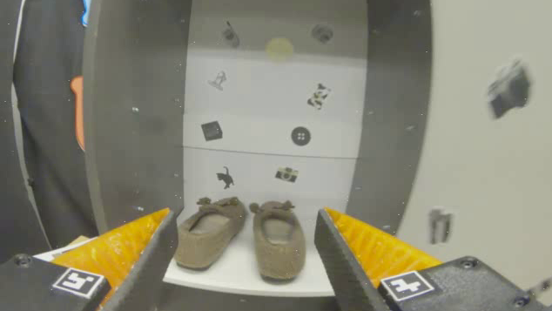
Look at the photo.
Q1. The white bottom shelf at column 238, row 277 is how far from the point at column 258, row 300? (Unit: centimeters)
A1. 23.2 centimetres

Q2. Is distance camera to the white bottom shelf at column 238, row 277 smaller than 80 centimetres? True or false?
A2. true

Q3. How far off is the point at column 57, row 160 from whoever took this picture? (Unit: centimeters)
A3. 78.4 centimetres

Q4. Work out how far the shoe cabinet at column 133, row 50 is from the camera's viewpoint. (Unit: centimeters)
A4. 29.9 centimetres

